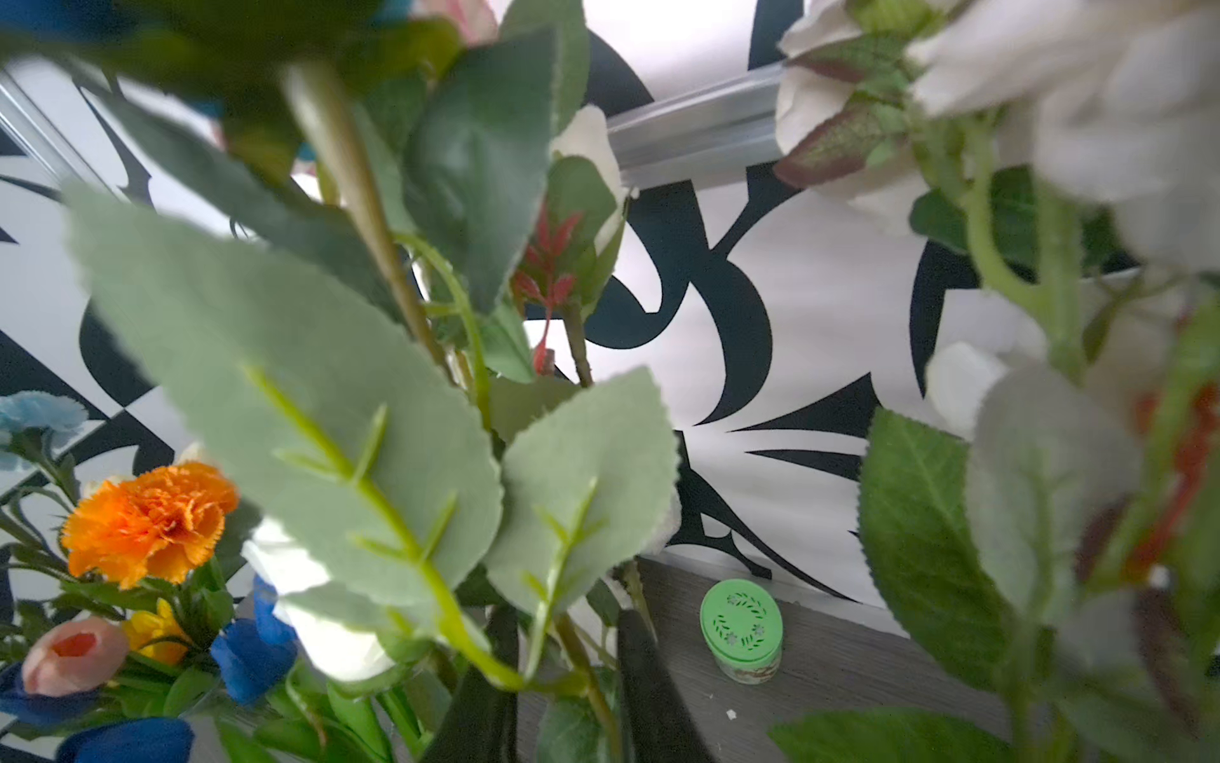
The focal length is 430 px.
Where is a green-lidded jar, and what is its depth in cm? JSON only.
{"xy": [739, 613], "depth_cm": 37.5}
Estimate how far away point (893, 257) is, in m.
0.225
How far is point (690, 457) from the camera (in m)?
0.399
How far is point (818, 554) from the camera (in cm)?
39.4
